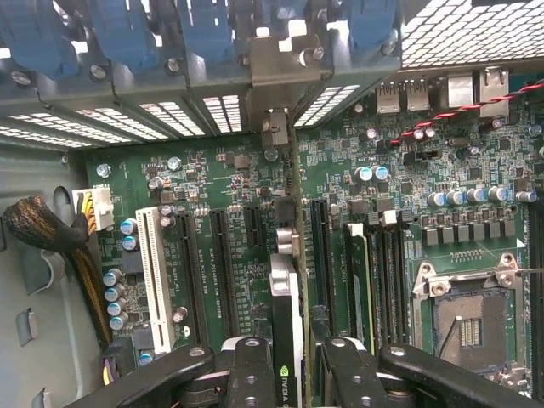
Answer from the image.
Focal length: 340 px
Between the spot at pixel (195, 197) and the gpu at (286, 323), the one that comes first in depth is the gpu at (286, 323).
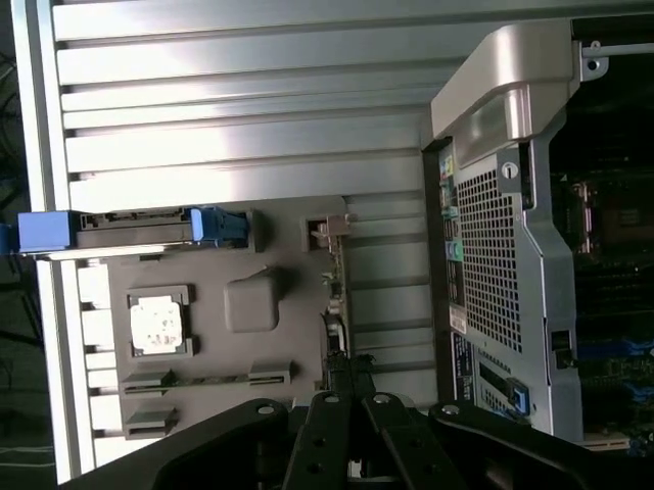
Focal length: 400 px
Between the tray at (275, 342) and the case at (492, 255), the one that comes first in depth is the case.
